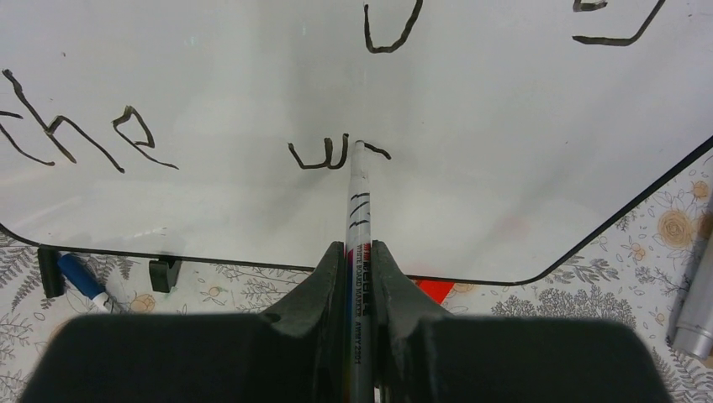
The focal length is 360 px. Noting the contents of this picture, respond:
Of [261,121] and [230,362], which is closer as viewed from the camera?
[230,362]

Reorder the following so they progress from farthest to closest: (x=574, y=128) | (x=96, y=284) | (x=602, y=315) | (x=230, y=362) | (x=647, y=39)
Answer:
1. (x=602, y=315)
2. (x=96, y=284)
3. (x=574, y=128)
4. (x=647, y=39)
5. (x=230, y=362)

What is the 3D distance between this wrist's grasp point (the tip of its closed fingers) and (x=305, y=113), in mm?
67

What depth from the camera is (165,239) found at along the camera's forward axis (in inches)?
10.58

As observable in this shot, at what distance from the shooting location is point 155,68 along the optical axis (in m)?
0.149

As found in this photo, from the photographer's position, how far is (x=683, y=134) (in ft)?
0.548

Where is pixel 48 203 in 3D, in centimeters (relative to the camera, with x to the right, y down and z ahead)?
(-20.3, -0.1, 23.4)

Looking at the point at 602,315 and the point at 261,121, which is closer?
the point at 261,121

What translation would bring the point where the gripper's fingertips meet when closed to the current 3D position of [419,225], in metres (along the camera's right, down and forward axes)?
(0.041, -0.005, 0.094)

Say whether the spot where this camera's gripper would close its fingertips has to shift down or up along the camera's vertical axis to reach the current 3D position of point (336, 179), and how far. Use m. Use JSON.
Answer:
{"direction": "up", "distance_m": 0.033}

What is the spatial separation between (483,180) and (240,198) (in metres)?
0.144

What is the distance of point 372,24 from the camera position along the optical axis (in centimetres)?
13.1

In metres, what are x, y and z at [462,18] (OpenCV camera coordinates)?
(0.036, -0.066, 0.127)

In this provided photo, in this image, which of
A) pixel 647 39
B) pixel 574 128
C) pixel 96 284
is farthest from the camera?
pixel 96 284

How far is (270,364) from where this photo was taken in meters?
0.031

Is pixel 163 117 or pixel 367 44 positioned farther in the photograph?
pixel 163 117

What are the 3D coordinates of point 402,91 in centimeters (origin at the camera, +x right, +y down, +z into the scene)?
(1.8, -4.9, 15.6)

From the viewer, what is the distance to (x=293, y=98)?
0.160 metres

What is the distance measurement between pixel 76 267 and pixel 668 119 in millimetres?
400

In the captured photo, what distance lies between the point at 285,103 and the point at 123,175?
0.117 m

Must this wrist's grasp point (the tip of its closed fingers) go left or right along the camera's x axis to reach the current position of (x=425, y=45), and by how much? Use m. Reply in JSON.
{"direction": "right", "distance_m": 0.026}

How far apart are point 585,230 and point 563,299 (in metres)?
0.143

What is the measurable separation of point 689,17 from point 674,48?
0.45 inches

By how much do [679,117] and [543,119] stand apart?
0.192 feet

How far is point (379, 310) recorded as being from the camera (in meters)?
0.078

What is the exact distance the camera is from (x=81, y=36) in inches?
5.47

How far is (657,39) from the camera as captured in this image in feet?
0.432
